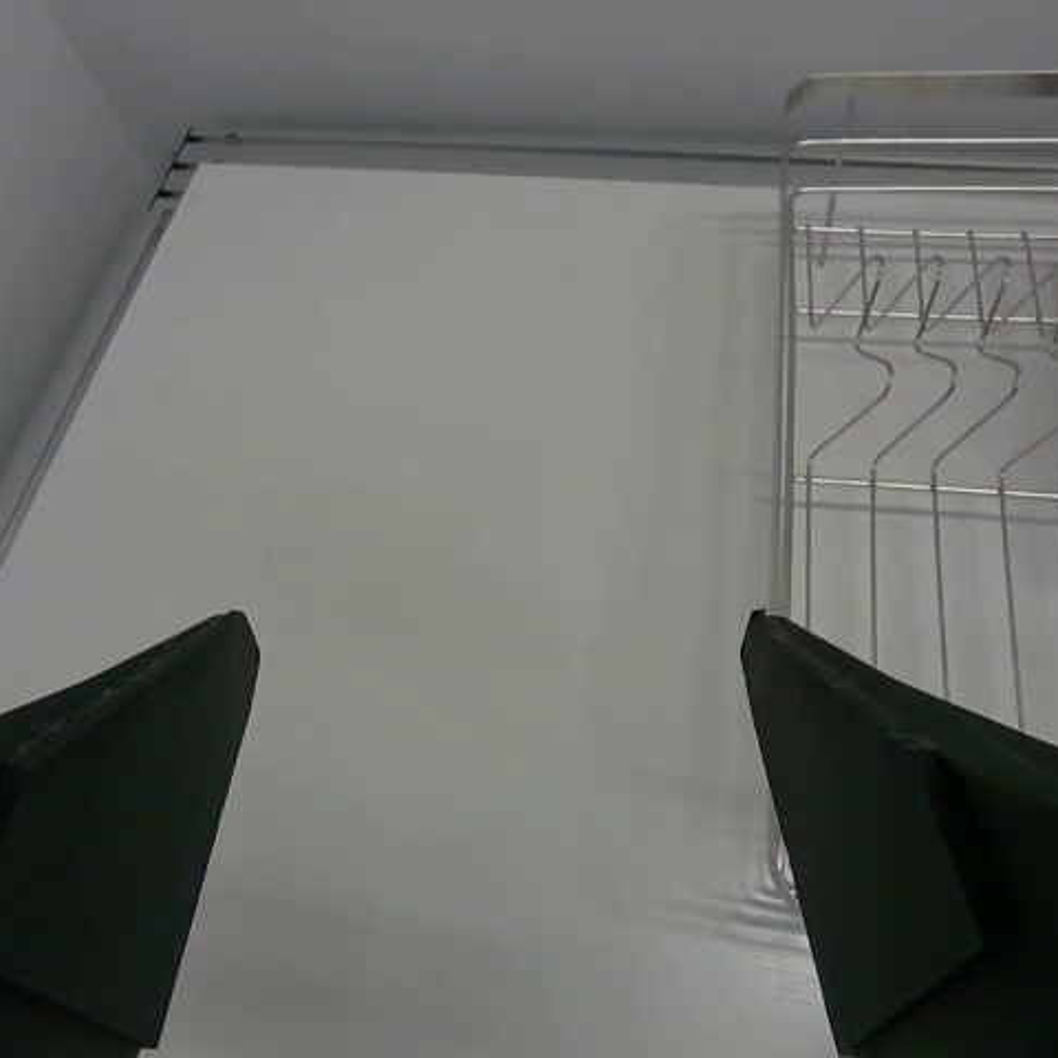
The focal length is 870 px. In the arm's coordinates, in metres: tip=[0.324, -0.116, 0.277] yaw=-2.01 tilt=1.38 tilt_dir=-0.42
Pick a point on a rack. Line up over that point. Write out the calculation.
Rack: pixel (968, 541)
Spot straight below the gripper: (564, 867)
Error right in the picture ≈ 0.205 m
Error up in the picture ≈ 0.146 m
Picture right, in the arm's axes = (cos(yaw), sin(yaw)) = (cos(-2.01), sin(-2.01)) = (-0.425, -0.905)
Picture up, in the arm's axes = (-sin(yaw), cos(yaw)) = (0.905, -0.425)
Move = error right × picture right + error up × picture up = 0.205 × (-0.425, -0.905) + 0.146 × (0.905, -0.425) = (0.045, -0.248) m
New position = tip + move = (0.324, -0.116) + (0.045, -0.248) = (0.369, -0.364) m
Distance to move = √(0.045² + (-0.248)²) = 0.252 m
Lined up before the move (within 0.02 m)? 0.252 ≥ 0.02, so no
